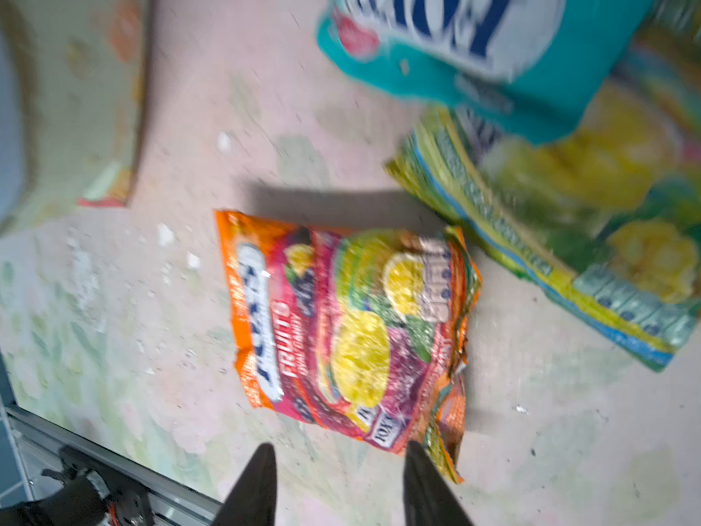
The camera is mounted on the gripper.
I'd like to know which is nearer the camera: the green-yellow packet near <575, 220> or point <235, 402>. The green-yellow packet near <575, 220>.
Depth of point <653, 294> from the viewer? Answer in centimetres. 12.2 centimeters.
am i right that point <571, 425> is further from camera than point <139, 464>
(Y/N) N.
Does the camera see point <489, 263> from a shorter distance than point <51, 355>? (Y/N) Y.
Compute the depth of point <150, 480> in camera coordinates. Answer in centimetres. 38.1 centimeters.
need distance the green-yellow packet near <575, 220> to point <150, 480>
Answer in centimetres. 47.3 centimeters.
